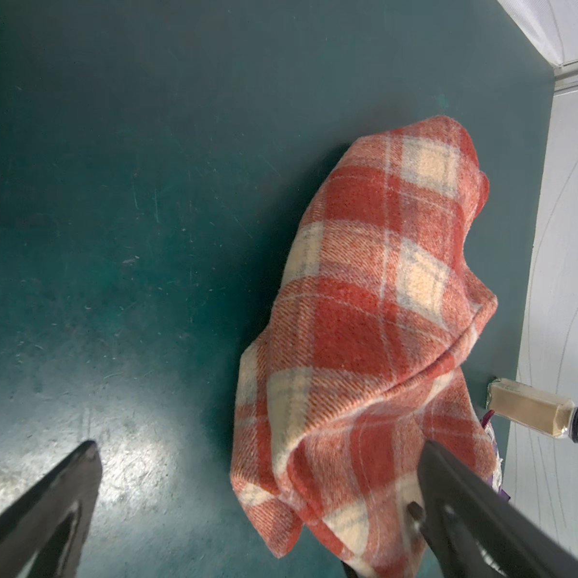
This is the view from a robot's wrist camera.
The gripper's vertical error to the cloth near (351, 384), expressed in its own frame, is 29 mm down.
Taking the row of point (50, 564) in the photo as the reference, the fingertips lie above it.
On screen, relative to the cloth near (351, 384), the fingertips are lower.
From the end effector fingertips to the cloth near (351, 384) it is 85 mm.
